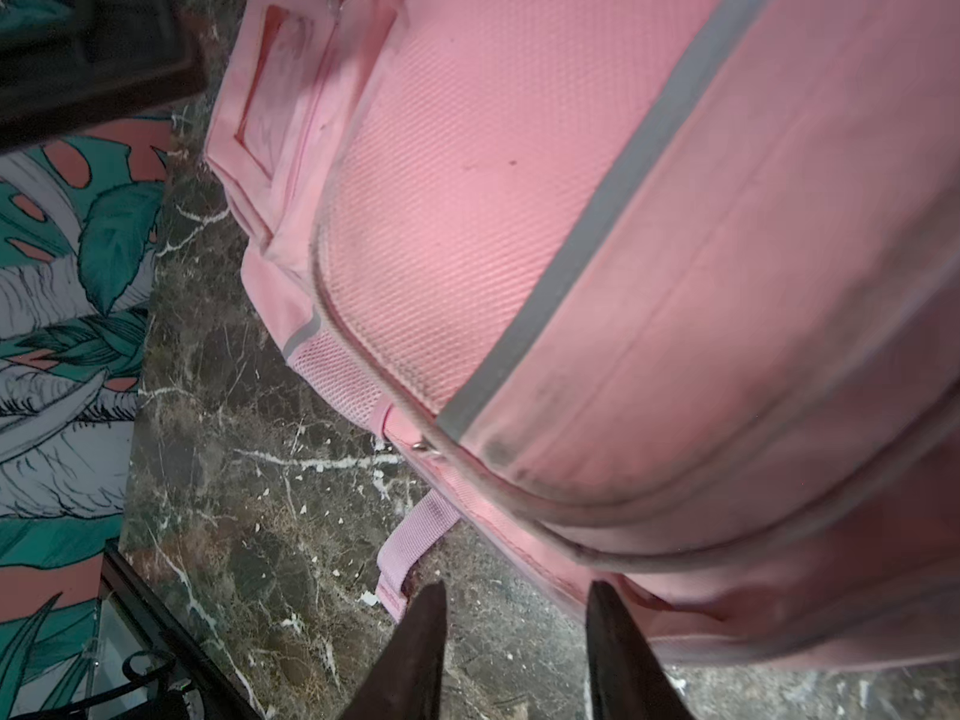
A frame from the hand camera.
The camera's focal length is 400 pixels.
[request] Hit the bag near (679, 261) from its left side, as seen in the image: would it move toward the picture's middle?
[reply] no
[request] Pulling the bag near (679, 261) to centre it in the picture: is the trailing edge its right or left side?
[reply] right
